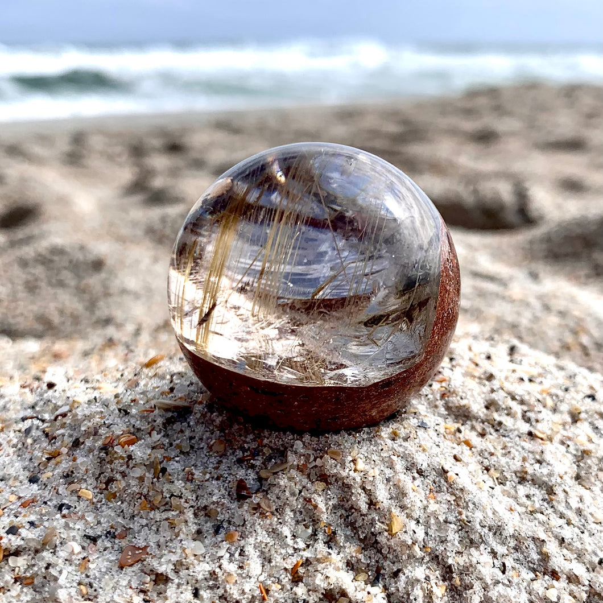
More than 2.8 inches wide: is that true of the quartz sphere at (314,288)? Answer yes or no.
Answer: No
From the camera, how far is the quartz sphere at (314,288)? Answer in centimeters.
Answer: 9.4 centimeters
